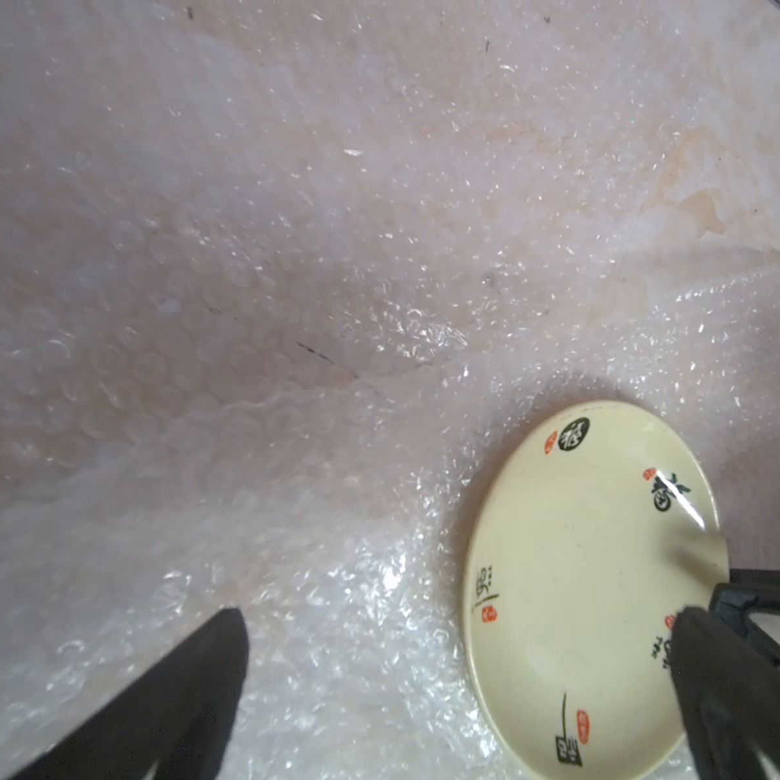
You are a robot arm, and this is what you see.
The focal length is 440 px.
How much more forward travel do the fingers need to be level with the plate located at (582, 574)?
Still 83 millimeters.
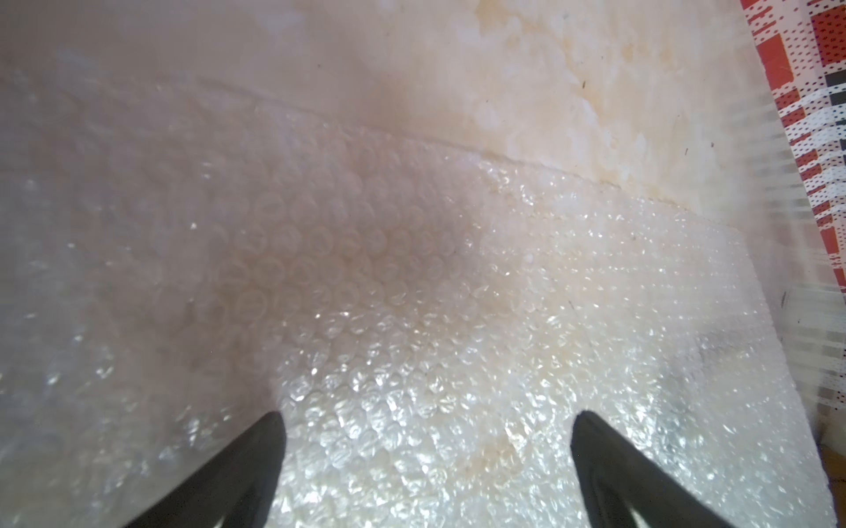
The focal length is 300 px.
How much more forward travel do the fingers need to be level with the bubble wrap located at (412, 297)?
Still 44 millimeters.
